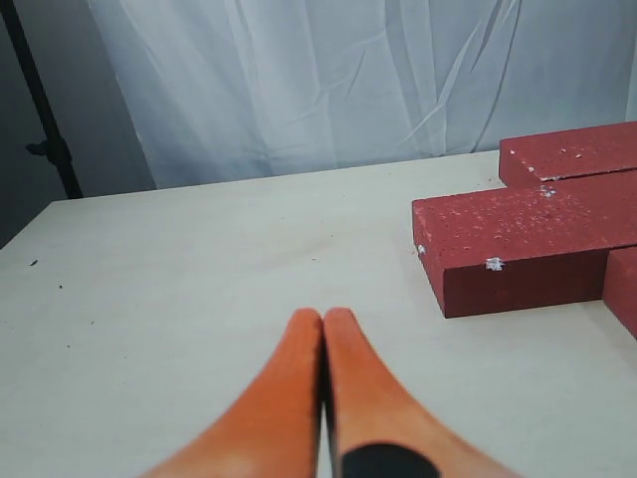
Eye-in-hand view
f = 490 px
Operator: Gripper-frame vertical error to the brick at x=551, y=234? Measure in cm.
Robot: 8.1 centimeters down.
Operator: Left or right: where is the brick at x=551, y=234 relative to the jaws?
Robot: Right.
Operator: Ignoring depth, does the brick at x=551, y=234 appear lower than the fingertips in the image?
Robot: No.
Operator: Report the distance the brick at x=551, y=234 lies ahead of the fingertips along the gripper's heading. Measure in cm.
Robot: About 26.6 centimeters.
